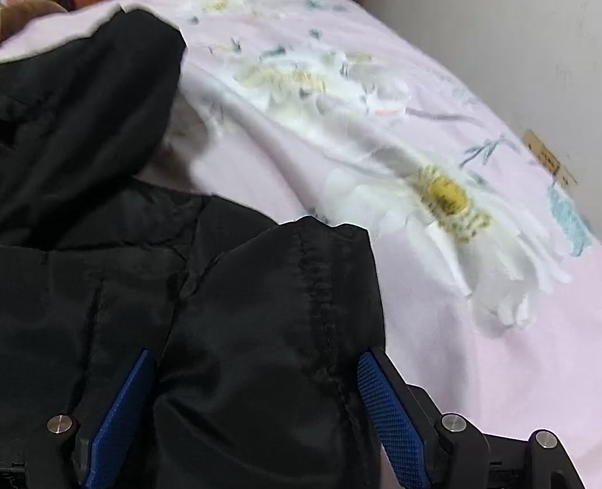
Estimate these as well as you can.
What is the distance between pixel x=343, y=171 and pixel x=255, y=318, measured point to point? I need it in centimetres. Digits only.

13.9

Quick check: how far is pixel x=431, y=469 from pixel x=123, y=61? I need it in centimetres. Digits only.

24.0

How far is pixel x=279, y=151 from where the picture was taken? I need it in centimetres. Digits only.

24.3

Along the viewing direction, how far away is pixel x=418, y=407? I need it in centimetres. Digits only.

8.1

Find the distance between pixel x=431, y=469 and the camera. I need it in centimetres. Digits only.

6.2

